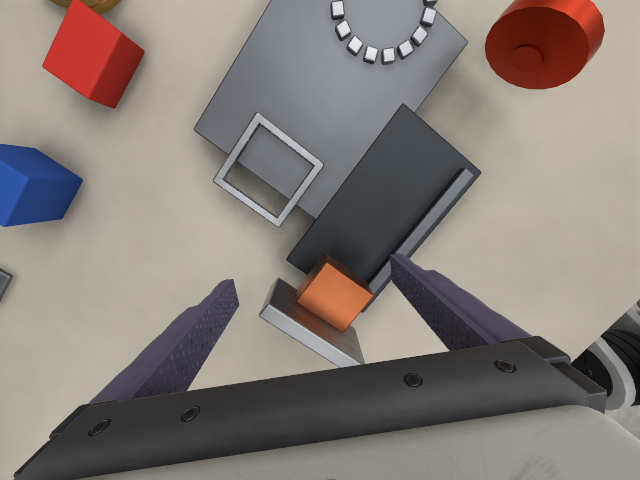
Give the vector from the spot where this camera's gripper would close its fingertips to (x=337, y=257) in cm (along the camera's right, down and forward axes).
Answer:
(2.3, -1.6, 4.1)

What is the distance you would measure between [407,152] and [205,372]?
0.330m

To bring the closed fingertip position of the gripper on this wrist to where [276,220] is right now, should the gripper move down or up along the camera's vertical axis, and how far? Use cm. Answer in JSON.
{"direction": "up", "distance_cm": 5.2}

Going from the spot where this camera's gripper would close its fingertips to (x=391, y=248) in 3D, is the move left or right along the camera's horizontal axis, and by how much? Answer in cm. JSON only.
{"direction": "right", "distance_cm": 7.6}

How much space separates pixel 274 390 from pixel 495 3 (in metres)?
0.341

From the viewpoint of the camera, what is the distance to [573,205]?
0.264 meters

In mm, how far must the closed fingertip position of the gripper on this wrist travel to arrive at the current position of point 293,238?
71

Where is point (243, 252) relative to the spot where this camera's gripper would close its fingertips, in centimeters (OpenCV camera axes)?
(-7.7, -2.0, 6.0)

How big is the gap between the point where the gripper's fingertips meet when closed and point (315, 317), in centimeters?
3.4

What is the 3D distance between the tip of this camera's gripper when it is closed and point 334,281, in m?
0.018

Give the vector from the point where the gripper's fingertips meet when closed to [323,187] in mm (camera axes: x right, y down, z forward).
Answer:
(9, -82, 26)

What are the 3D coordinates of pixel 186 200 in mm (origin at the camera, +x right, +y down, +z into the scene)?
(-136, -40, 252)

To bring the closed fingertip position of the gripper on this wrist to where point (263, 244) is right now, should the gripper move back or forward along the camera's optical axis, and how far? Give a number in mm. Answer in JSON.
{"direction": "forward", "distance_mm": 58}

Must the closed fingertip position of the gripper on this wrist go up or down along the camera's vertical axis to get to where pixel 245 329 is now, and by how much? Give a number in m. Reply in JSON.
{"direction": "down", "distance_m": 0.070}

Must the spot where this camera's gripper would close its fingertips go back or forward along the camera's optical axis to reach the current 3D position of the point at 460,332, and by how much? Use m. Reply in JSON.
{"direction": "back", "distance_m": 0.099}

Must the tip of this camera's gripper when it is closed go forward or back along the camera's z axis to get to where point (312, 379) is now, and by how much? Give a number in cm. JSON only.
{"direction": "back", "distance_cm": 13.6}

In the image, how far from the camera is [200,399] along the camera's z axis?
0.069 m

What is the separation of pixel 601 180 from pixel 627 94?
82 mm

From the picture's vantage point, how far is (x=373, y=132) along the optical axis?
223 millimetres

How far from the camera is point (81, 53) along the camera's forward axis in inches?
7.70
